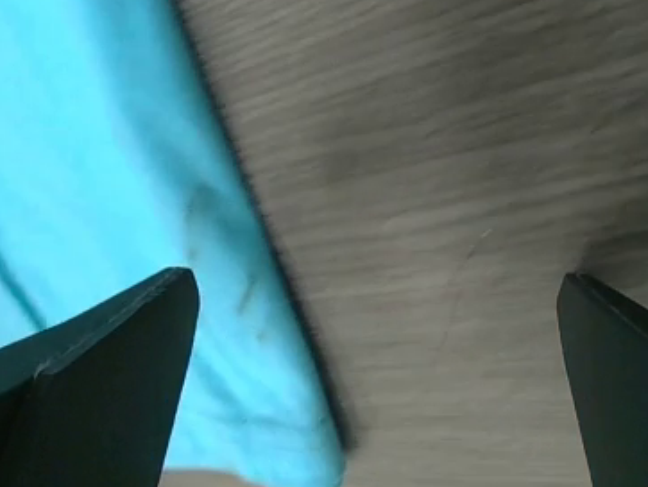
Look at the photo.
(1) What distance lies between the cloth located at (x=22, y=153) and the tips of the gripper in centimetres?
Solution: 13
